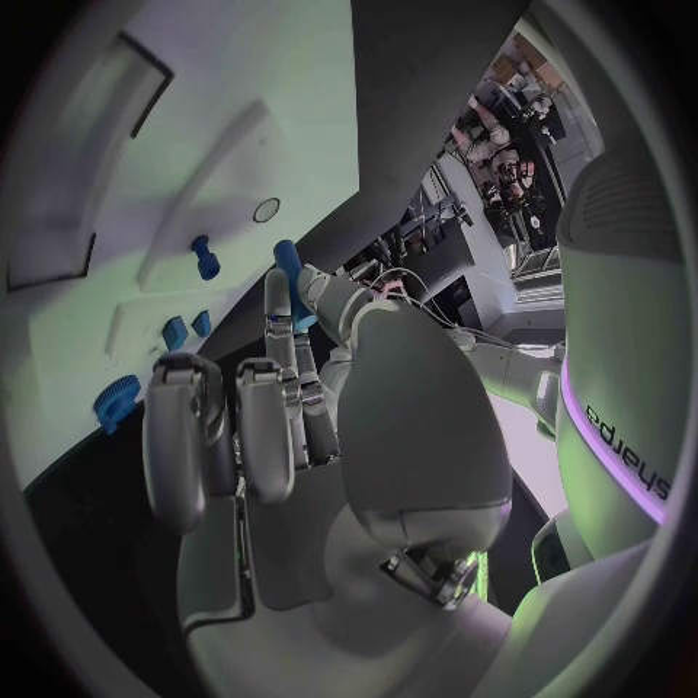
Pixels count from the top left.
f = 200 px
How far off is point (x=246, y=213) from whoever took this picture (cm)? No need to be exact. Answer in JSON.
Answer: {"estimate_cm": 11}
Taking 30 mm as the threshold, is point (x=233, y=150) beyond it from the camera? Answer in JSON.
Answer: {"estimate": true}
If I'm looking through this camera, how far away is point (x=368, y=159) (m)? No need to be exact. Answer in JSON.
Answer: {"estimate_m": 0.17}
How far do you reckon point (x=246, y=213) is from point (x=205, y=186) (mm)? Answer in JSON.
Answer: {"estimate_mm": 41}
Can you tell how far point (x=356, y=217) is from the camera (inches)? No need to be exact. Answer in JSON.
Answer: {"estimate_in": 12}
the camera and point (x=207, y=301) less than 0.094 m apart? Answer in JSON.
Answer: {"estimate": false}
